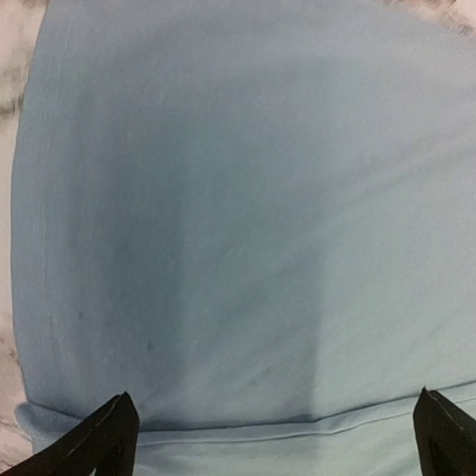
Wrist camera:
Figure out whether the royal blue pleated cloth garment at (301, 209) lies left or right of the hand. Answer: Right
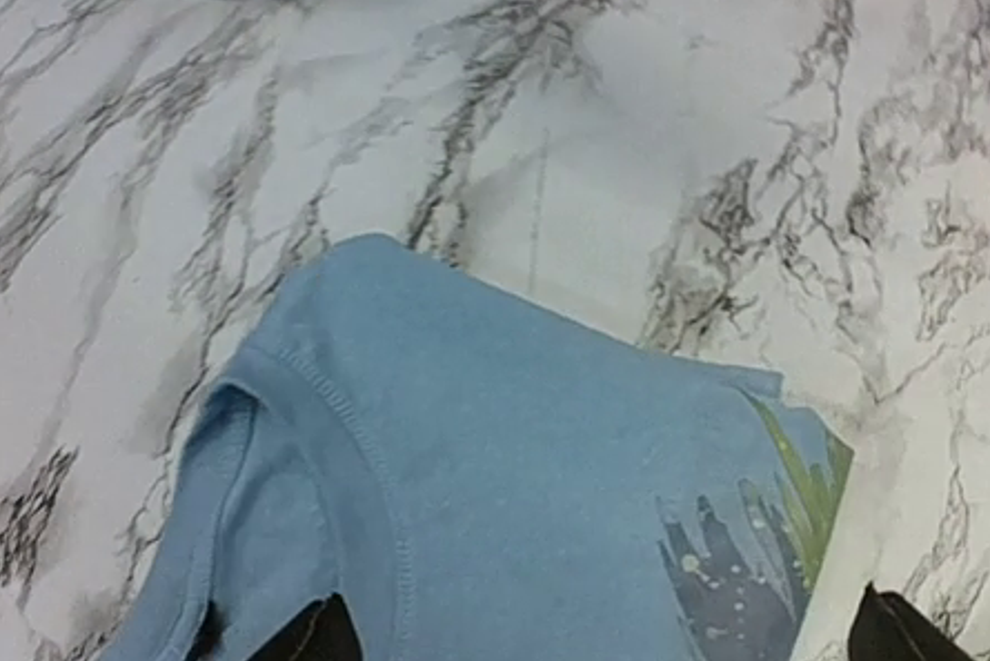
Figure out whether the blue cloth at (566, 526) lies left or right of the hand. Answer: Left
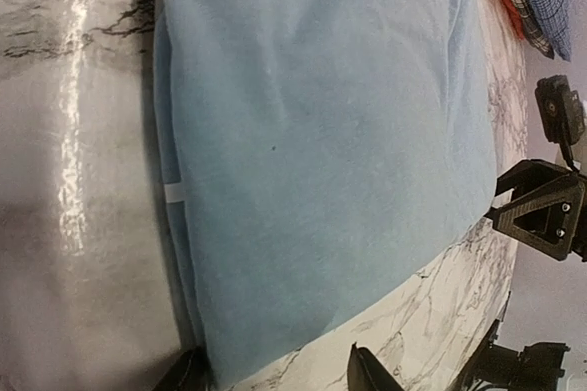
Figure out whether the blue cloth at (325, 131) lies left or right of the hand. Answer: Right
